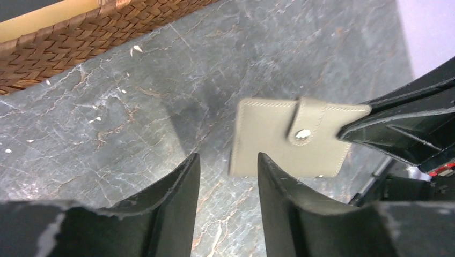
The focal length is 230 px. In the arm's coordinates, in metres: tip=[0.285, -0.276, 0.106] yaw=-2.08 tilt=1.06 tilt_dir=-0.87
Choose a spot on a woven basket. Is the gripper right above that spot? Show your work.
Woven basket: pixel (37, 55)
Going straight down, the gripper lands at: (178, 154)
Offset right in the picture: about -0.103 m
Offset up in the picture: about 0.059 m
Picture right, in the arm's axes = (cos(yaw), sin(yaw)) = (cos(-2.08), sin(-2.08)) = (-0.487, -0.873)
Picture up, in the arm's axes = (-sin(yaw), cos(yaw)) = (0.873, -0.487)
Move = offset right * picture right + offset up * picture up = -0.103 * (-0.487, -0.873) + 0.059 * (0.873, -0.487) = (0.102, 0.061) m
Target = tip + move = (0.285, -0.276) + (0.102, 0.061) = (0.387, -0.215) m
Distance to move = sqrt(0.102^2 + 0.061^2) = 0.119 m
Lined up (within 0.02 m)? 0.119 >= 0.02, so no
